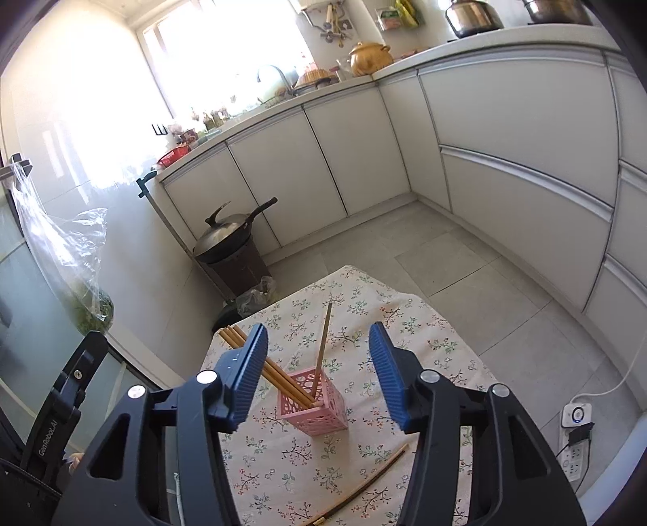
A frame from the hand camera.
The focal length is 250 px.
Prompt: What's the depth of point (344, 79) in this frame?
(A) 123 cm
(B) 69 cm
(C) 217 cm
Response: A

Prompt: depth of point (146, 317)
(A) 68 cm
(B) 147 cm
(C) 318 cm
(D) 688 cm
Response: A

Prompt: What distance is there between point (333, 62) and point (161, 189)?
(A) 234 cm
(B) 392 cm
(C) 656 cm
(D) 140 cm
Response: D

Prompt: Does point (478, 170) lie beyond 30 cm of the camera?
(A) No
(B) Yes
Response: B

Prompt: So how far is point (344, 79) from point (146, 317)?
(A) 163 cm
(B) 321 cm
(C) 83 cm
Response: A

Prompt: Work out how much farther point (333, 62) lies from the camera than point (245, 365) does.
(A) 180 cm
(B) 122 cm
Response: B

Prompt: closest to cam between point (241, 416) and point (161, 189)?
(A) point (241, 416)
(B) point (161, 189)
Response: A

